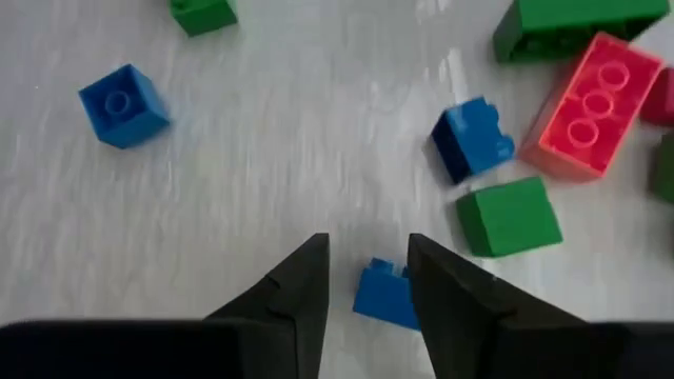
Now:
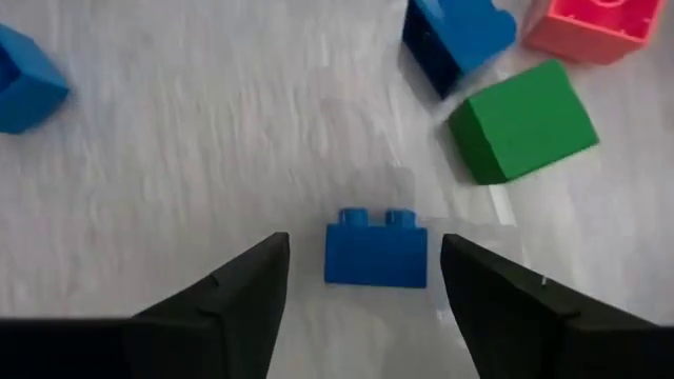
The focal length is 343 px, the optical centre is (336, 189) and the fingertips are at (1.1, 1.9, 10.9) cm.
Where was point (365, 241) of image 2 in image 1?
[386, 285]
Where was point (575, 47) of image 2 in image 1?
[555, 169]
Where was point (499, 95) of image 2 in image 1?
[496, 194]
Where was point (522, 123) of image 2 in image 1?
[510, 218]
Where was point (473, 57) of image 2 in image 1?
[480, 163]
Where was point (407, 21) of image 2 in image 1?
[437, 125]
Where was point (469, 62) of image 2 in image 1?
[477, 166]
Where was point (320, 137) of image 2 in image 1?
[357, 197]
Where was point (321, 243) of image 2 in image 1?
[355, 282]
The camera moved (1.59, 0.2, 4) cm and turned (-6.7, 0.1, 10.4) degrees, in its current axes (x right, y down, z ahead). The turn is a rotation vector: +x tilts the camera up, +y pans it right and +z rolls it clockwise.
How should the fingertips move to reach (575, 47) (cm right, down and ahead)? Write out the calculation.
In image 1: (555, 169)
Lens distortion: small
With the camera's turn undone = (555, 169) rotated by (6.7, -0.1, -10.4) degrees = (548, 88)
Disparity in y = 88 - 47 = 41 px
Pixels from centre = 88 - 189 = -101 px
Depth = (focal length · move down - pixels from centre · move ahead) / disparity = (343 · 0.2 - (-101) · 4) / 41 = (68.6 - (-404)) / 41 = 472.6 / 41 = 11.5 cm
Right of the camera = (x - centre x) · depth / focal length = (575 - 336) · 11.5 / 343 = 8.0 cm
Down from the camera = (y - centre y) · depth / focal length = (47 - 189) · 11.5 / 343 = -4.8 cm
From the fingertips = (right, down, depth) - fingertips = (8.0, -4.8, 11.5) - (1.1, 1.9, 10.9) = (6.9, -6.7, 0.6) cm
Between the fingers? no
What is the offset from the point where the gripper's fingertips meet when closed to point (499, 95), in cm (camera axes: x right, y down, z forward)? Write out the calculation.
In image 1: (496, 194)
Lens distortion: small
With the camera's turn undone = (496, 194) rotated by (6.7, -0.1, -10.4) degrees = (491, 125)
Disparity in y = 125 - 95 = 30 px
Pixels from centre = 125 - 189 = -64 px
Depth = (focal length · move down - pixels from centre · move ahead) / disparity = (343 · 0.2 - (-64) · 4) / 30 = (68.6 - (-256)) / 30 = 324.6 / 30 = 10.8 cm
Right of the camera = (x - centre x) · depth / focal length = (499 - 336) · 10.8 / 343 = 5.1 cm
Down from the camera = (y - centre y) · depth / focal length = (95 - 189) · 10.8 / 343 = -3.0 cm
From the fingertips = (right, down, depth) - fingertips = (5.1, -3.0, 10.8) - (1.1, 1.9, 10.9) = (4.0, -4.9, -0.1) cm
Between the fingers? no
